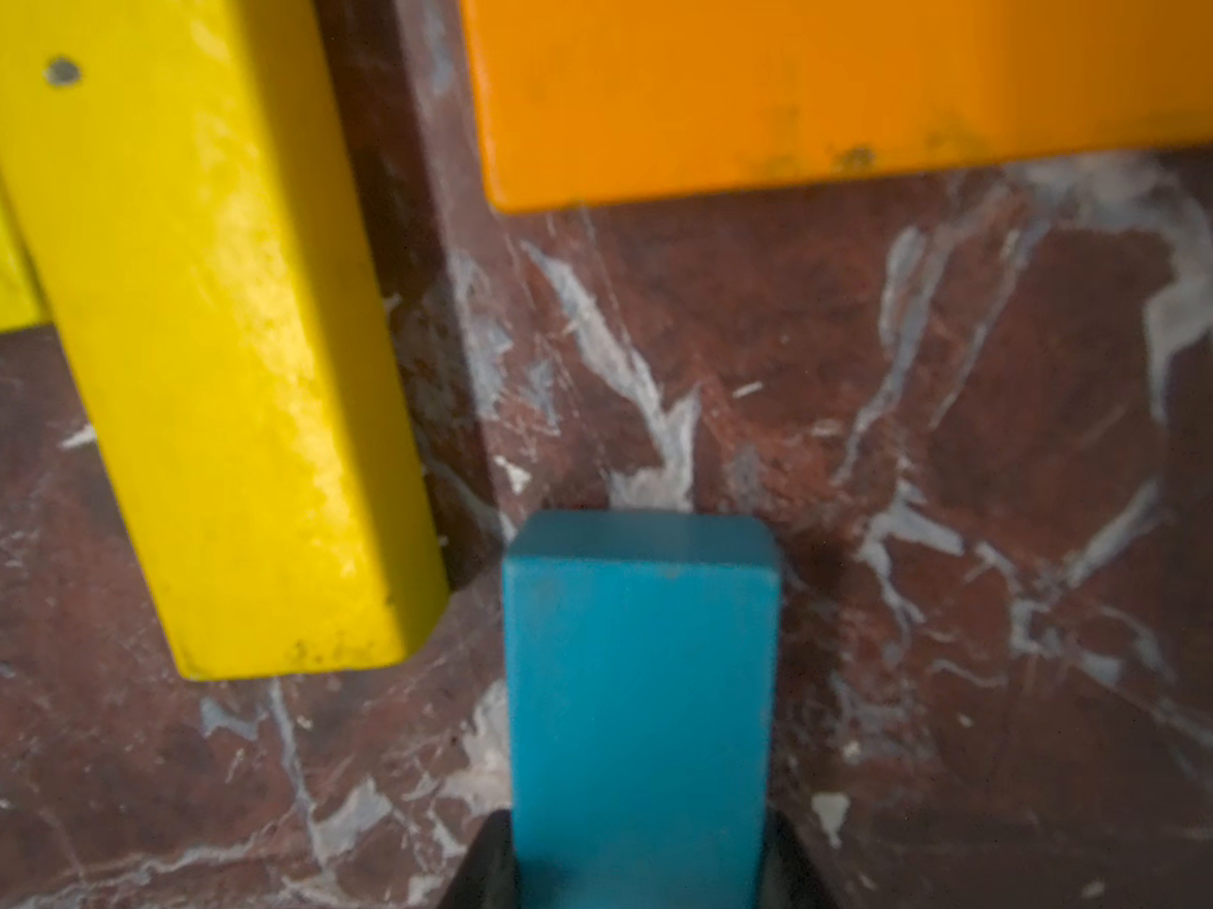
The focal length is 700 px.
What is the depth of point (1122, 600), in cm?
8.3
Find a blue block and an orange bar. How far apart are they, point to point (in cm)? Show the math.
Blue block: at (635, 595), depth ≈ 7.2 cm
Orange bar: at (759, 1), depth ≈ 5.8 cm
Difference in the image plane ≈ 5.0 cm
Depth difference = 7.2 − 5.8 = 1.4 cm
Distance = √(difference in the image plane² + depth difference²) = √(5.0² + 1.4²) = 5.2 cm
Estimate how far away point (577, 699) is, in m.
0.076
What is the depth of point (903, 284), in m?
0.076
